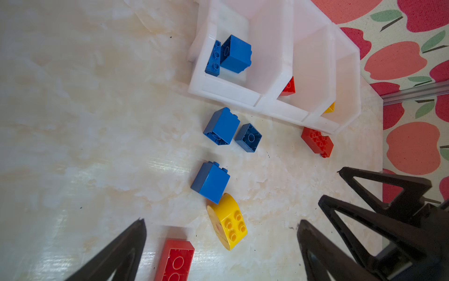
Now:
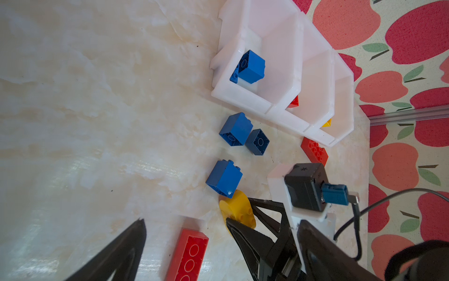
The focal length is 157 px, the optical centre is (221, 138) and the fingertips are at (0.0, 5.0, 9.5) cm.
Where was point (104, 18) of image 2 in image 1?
[54, 17]
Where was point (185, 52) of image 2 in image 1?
[156, 45]
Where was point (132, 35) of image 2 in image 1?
[89, 33]
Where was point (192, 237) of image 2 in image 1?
[175, 249]
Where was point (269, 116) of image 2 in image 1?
[259, 108]
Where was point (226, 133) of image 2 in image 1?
[210, 132]
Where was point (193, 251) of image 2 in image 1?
[178, 264]
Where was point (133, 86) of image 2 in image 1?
[96, 90]
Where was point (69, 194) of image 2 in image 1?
[31, 216]
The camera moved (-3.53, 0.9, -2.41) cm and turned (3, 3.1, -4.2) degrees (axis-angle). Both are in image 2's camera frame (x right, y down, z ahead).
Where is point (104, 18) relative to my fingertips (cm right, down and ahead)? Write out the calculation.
Same point in image 1: (54, 17)
Lens distortion: small
With the camera's turn undone = (54, 17) rotated by (-3, -3.1, 4.2) degrees = (52, 11)
Shift in x = 52 − 104 = -52 px
Pixels from centre = 52 − 221 = -169 px
Depth = (focal length × move right − pixels from centre × move ahead) ÷ shift = (157 × (-3.53) − (-169) × (-2.41)) ÷ (-52) = (-554.21 − 407.29) ÷ (-52) = -961.5 ÷ (-52) = 18.5 cm
Right of the camera ≈ -13.9 cm
Down from the camera ≈ -13.2 cm
Offset = (right, down, depth) − fingertips = (-13.9, -13.2, 18.5) − (0.0, 5.0, 9.5) = (-13.9, -18.2, 9.0) cm
Between the fingers? no
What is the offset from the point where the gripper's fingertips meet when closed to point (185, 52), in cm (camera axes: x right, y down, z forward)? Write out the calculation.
Same point in image 1: (156, 45)
Lens distortion: small
With the camera's turn undone = (156, 45) rotated by (-3, -3.1, 4.2) degrees = (155, 49)
Shift in x = 155 − 185 = -30 px
Pixels from centre = 155 − 221 = -66 px
Depth = (focal length × move right − pixels from centre × move ahead) ÷ shift = (157 × (-3.53) − (-66) × (-2.41)) ÷ (-30) = (-554.21 − 159.06) ÷ (-30) = -713.27 ÷ (-30) = 23.8 cm
Right of the camera ≈ -5.5 cm
Down from the camera ≈ -12.1 cm
Offset = (right, down, depth) − fingertips = (-5.5, -12.1, 23.8) − (0.0, 5.0, 9.5) = (-5.5, -17.1, 14.3) cm
Between the fingers? no
